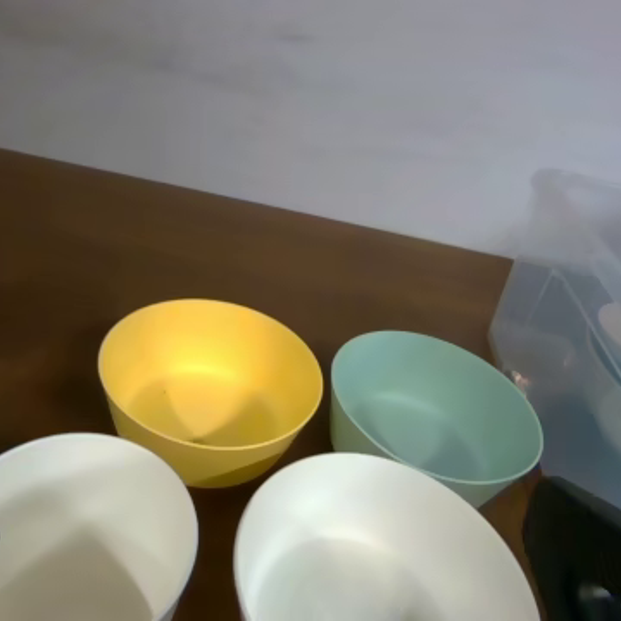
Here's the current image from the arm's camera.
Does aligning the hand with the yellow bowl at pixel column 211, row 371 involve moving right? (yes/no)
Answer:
no
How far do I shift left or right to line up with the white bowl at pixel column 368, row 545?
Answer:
51 millimeters right or so.
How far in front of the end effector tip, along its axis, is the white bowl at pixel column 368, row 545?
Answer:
122 millimeters ahead.
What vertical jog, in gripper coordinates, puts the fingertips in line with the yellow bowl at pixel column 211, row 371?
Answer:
Move the gripper 120 millimeters down.
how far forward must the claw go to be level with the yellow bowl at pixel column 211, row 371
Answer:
About 235 millimeters, forward only.
